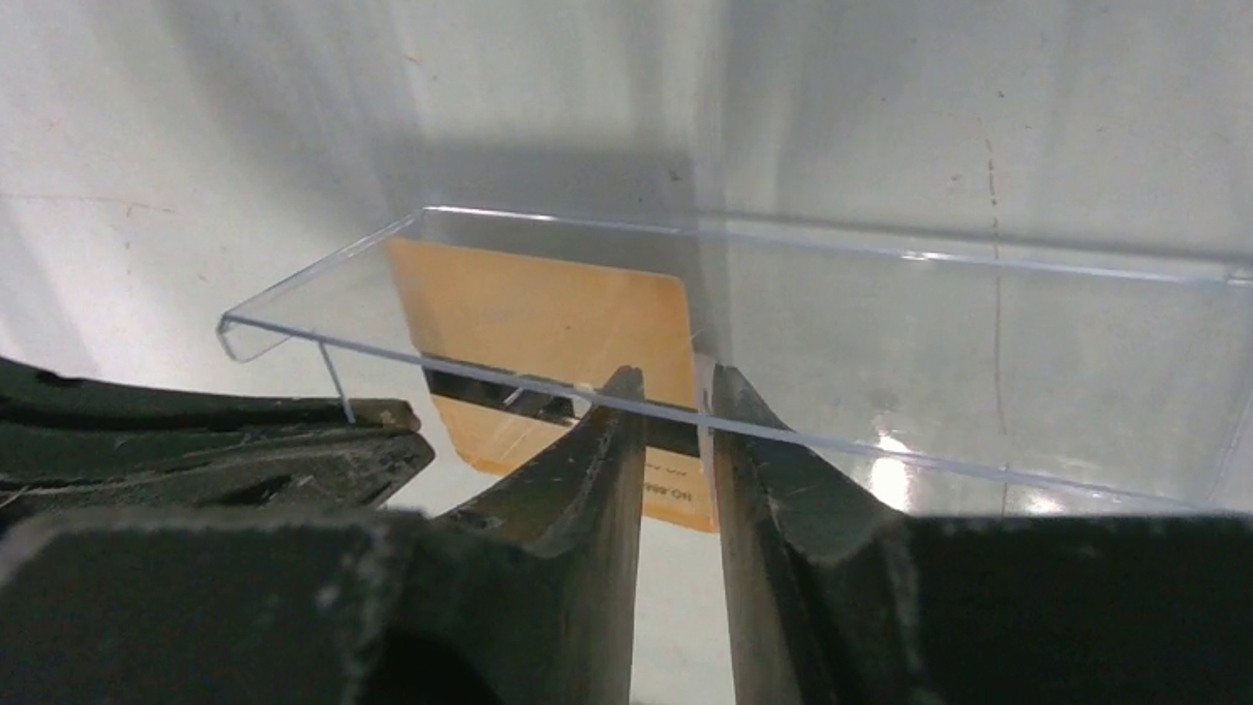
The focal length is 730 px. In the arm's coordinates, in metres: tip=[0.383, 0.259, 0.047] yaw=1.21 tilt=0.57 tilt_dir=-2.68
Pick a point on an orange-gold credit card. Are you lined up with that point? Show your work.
Orange-gold credit card: at (547, 317)
Where the gripper would land: (734, 317)
Error right in the image ~ -0.040 m
Error up in the image ~ 0.000 m
Image right, in the arm's axes = (cos(yaw), sin(yaw)) = (cos(1.21), sin(1.21)) = (0.353, 0.936)
Image up, in the arm's axes = (-sin(yaw), cos(yaw)) = (-0.936, 0.353)
Move = error right * image right + error up * image up = -0.040 * (0.353, 0.936) + 0.000 * (-0.936, 0.353) = (-0.014, -0.037) m
Goal = tip + move = (0.383, 0.259) + (-0.014, -0.037) = (0.369, 0.222) m
Distance to move = sqrt((-0.014)**2 + (-0.037)**2) = 0.040 m
Lined up (within 0.02 m)? 0.040 >= 0.02, so no
